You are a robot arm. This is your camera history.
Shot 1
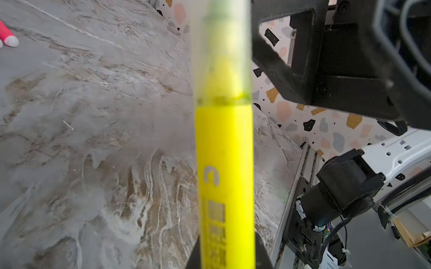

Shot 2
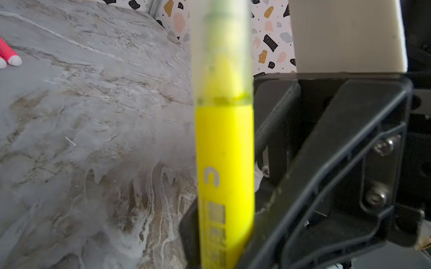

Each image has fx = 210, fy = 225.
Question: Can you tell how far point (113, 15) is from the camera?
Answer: around 61.3 centimeters

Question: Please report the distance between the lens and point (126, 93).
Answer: around 41.7 centimeters

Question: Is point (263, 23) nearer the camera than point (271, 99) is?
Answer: no

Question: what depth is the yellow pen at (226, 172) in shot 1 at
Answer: around 5.3 centimeters

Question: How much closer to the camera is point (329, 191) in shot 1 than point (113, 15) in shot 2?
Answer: 24.8 centimeters

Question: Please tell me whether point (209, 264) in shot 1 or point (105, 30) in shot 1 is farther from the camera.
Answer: point (105, 30) in shot 1

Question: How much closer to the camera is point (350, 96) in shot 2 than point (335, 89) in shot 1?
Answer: 5.4 centimeters

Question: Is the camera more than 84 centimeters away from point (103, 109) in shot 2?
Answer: no

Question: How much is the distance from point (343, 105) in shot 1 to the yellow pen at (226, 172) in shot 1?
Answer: around 11.1 centimeters

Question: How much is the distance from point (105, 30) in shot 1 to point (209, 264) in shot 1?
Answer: around 54.7 centimeters

